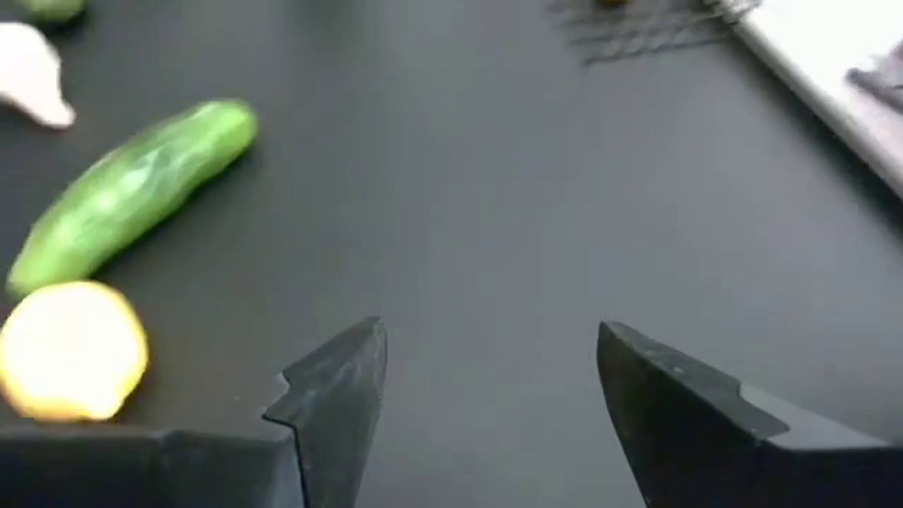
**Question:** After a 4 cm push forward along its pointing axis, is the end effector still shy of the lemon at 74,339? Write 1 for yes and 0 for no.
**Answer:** 1

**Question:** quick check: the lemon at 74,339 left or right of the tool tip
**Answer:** left

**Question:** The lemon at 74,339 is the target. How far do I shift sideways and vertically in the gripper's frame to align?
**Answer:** 18.3 cm to the left, 5.1 cm down

